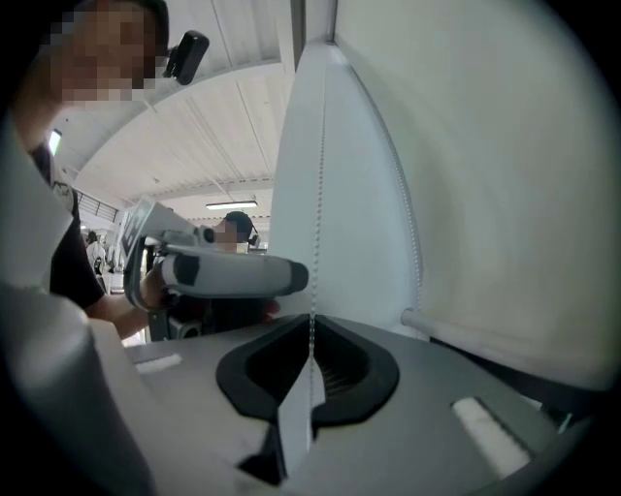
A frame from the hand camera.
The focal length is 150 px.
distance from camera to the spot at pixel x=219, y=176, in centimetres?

about 233.0 centimetres

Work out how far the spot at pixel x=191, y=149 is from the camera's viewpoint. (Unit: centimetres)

about 160.2 centimetres

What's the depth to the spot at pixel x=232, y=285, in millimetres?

about 76 millimetres

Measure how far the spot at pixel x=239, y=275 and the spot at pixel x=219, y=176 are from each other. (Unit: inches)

about 122.7 inches

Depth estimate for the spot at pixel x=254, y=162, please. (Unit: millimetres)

about 2075 millimetres

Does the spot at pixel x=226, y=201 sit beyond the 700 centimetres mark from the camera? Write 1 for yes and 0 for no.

0

